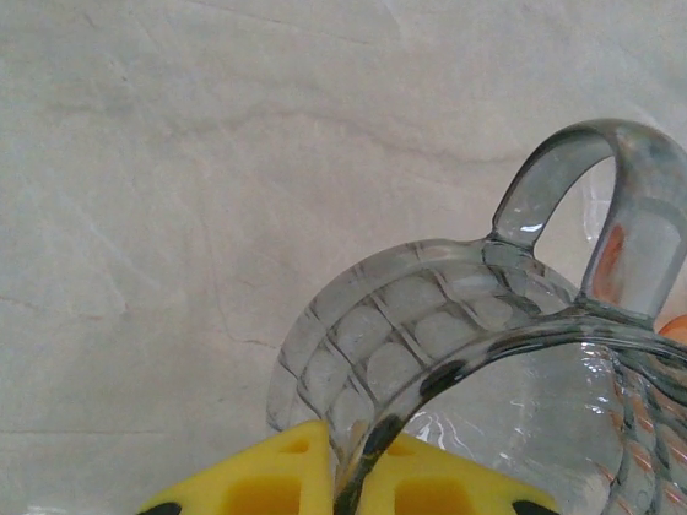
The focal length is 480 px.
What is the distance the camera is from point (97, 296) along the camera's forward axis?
0.206 m

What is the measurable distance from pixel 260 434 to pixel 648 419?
0.549 ft

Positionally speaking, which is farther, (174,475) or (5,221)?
(174,475)

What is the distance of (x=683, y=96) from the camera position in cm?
36.6

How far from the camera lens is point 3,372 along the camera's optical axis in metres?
0.191

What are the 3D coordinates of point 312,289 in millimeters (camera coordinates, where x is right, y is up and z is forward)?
(-16, -16, 243)

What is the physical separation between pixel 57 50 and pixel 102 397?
15.0 centimetres

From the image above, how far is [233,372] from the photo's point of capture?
0.227 m

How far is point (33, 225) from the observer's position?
198mm

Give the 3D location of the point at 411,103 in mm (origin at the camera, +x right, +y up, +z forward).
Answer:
(38, 86, 271)

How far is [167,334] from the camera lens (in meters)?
0.216

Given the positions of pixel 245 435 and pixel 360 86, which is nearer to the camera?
pixel 245 435

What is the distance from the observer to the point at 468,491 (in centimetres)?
6.5

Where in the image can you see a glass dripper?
[410,330]

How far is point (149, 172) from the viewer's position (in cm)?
21.6

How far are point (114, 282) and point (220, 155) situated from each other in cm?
7.5

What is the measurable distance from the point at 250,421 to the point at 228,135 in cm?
13.7

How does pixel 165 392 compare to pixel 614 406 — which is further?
pixel 165 392
